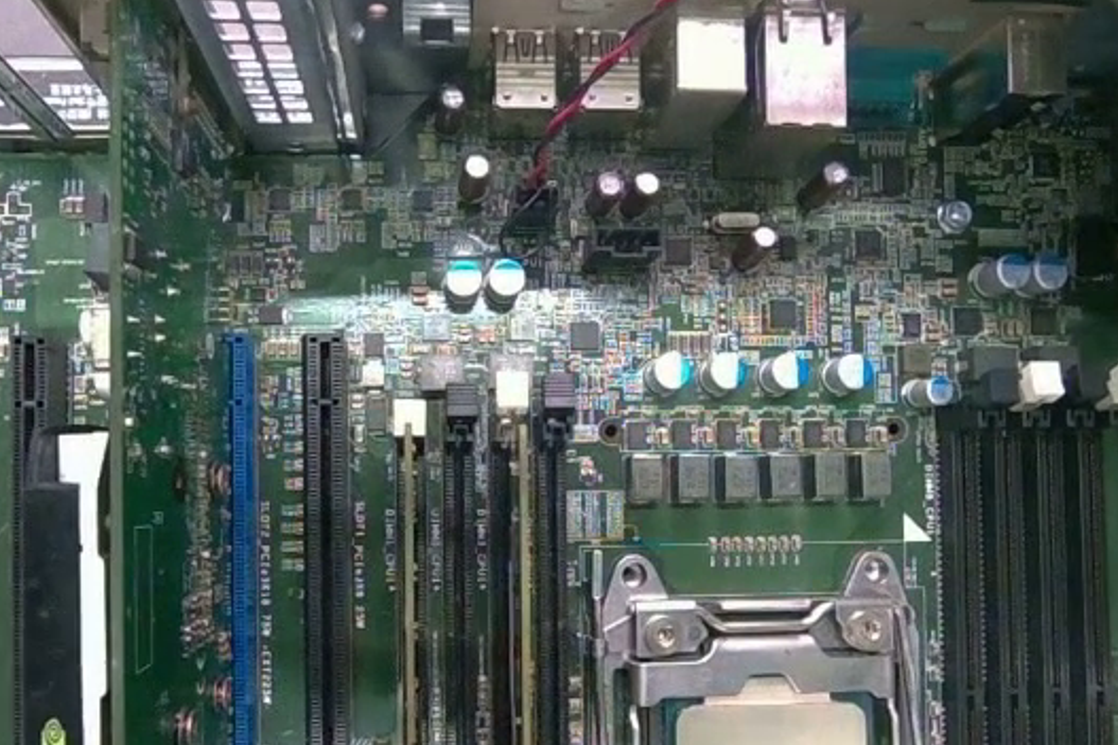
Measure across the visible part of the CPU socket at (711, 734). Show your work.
Real size ≈ 7.5 cm
Edges: (588, 736), (923, 733)
Size in pixels = √((923 - 588)² + (736 - 733)²) = 335 px
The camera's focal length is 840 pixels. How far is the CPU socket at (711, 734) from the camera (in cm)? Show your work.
Depth = focal length × real size / size in pixels = 840 × 7.5 / 335 = 18.8 cm
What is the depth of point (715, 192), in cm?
19.3
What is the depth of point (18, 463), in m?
0.176
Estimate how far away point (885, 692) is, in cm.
18.4
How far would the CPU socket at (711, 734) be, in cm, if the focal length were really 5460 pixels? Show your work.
Depth = focal length × real size / size in pixels = 5460 × 7.5 / 335 = 122.2 cm
